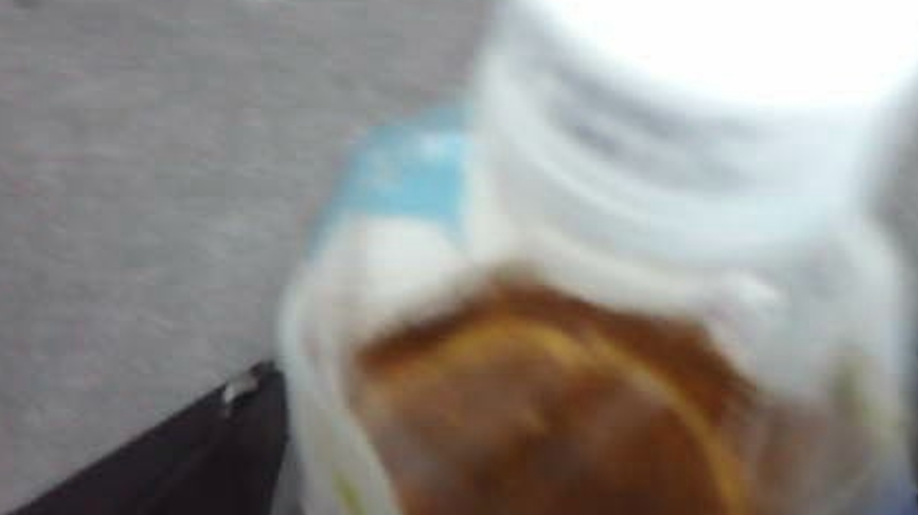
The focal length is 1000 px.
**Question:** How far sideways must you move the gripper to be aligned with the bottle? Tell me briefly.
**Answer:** Roughly 1 mm left for the bottle.

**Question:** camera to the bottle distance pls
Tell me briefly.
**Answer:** Estimated at 98 mm.

